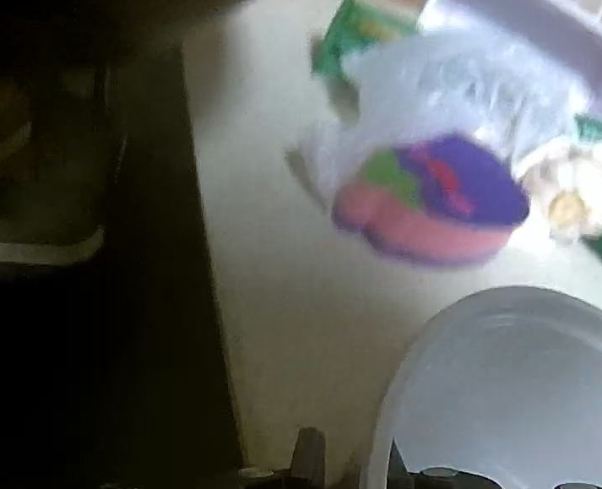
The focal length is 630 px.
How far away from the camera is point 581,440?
185mm

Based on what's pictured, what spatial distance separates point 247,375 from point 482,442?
85 mm

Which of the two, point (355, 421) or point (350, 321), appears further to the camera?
point (350, 321)

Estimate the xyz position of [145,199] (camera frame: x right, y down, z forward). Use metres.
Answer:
(-0.063, -0.019, 0.254)

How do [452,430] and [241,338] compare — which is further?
[241,338]

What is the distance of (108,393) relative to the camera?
7.48 inches

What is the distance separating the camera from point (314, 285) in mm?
268

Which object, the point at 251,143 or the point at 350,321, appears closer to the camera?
the point at 350,321

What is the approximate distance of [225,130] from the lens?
318 mm

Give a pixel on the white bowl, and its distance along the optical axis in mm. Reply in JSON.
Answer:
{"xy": [557, 403], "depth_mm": 184}

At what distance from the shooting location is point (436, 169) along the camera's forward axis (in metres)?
0.311

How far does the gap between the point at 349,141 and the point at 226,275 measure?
9.0 cm

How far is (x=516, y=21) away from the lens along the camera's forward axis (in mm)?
405

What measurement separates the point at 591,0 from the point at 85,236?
24.30 inches

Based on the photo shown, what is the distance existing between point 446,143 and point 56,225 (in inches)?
8.12

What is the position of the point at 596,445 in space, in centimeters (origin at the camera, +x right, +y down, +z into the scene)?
(9.6, 6.4, 18.3)

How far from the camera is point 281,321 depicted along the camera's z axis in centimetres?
24.7

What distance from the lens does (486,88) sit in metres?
0.350
